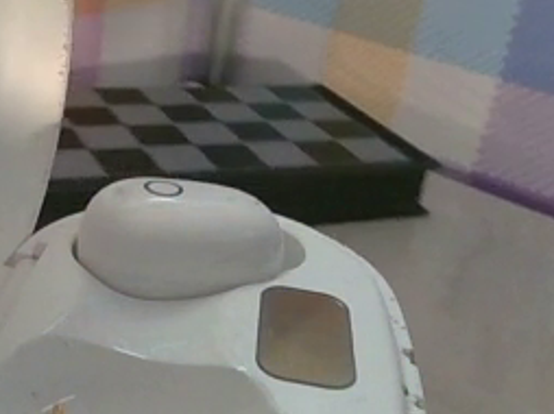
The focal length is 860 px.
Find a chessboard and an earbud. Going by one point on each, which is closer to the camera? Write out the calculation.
Chessboard: pixel (297, 147), depth ≈ 64.0 cm
Earbud: pixel (155, 238), depth ≈ 7.9 cm
Depths: 7.9 < 64.0
Answer: earbud
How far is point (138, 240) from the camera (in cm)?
7.9
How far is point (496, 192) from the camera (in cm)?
78.9
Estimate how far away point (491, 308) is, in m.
0.541
